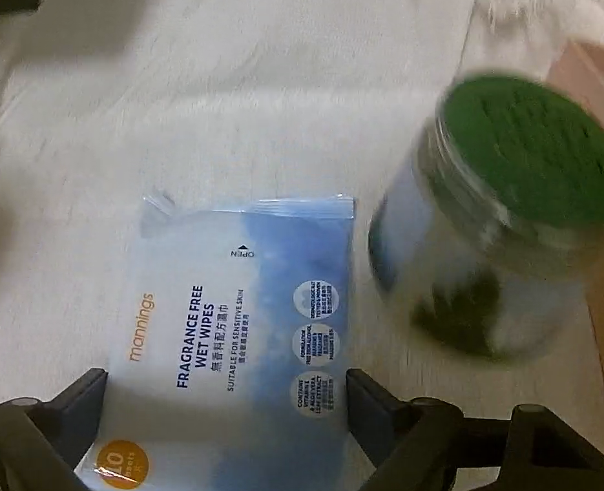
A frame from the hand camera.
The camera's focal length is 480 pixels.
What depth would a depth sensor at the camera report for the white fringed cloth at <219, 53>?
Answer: roughly 22.7 cm
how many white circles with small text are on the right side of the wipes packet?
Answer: there are three white circles.
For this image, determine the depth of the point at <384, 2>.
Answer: roughly 22.5 cm
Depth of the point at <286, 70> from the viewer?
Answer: roughly 23.6 cm
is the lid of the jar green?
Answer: yes, it's green
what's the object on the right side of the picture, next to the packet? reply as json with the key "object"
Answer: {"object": "jar with a lid"}
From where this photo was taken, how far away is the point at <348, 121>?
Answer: roughly 23.3 cm
